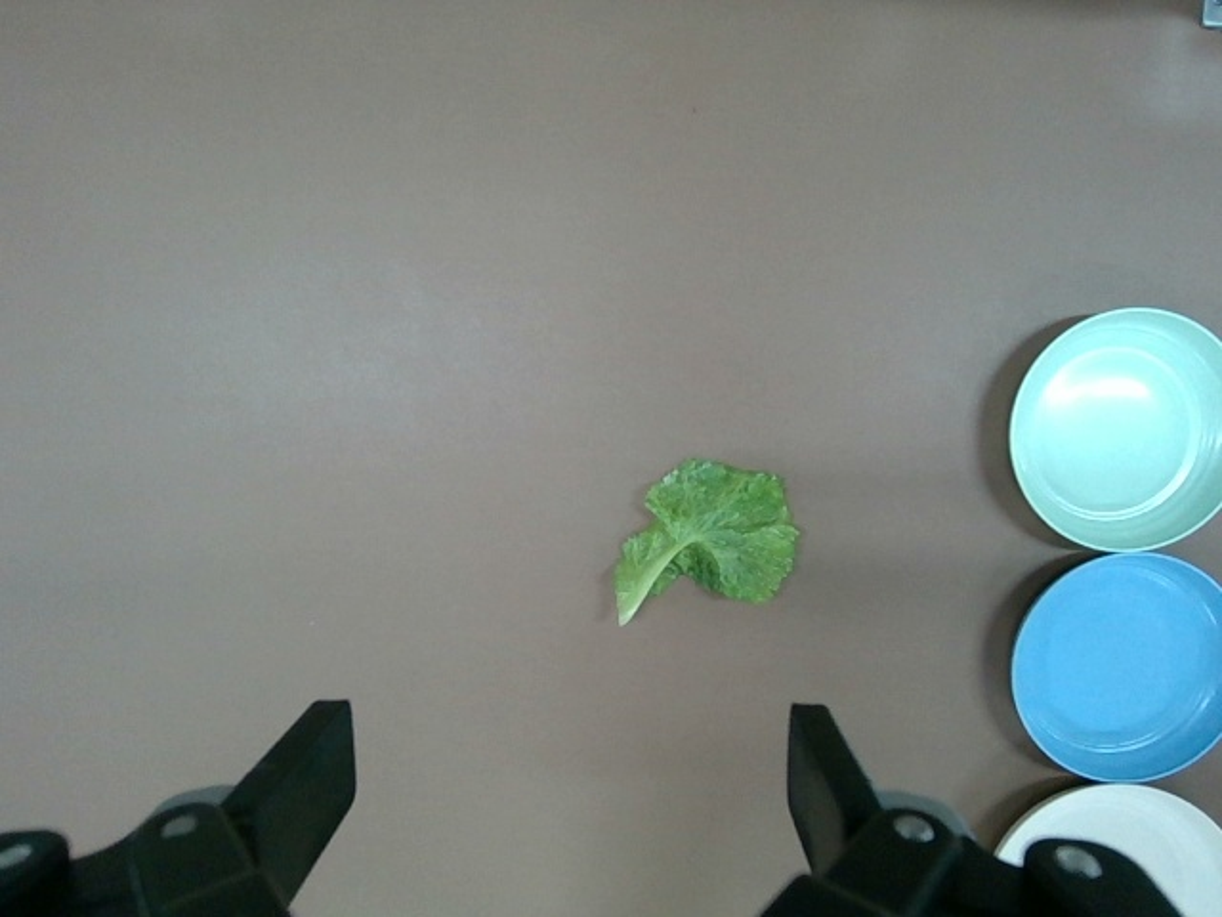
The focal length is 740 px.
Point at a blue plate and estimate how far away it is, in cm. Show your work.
Position in the image: (1117, 650)
Endpoints: (1116, 554), (1116, 780)
Apparent size = 780 - 554 = 226 px
Real size: about 19.6 cm
Distance from the camera = focal length * real size / apparent size = 740 * 19.6 / 226 = 64.2 cm
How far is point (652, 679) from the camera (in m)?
0.634
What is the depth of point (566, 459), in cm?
61.9
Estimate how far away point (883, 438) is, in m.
0.620
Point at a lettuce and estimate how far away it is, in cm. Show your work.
Position in the image: (722, 533)
Endpoints: (623, 547), (789, 521)
Apparent size = sqrt((789 - 623)^2 + (547 - 521)^2) = 168 px
Real size: about 13.9 cm
Distance from the camera = focal length * real size / apparent size = 740 * 13.9 / 168 = 61.2 cm
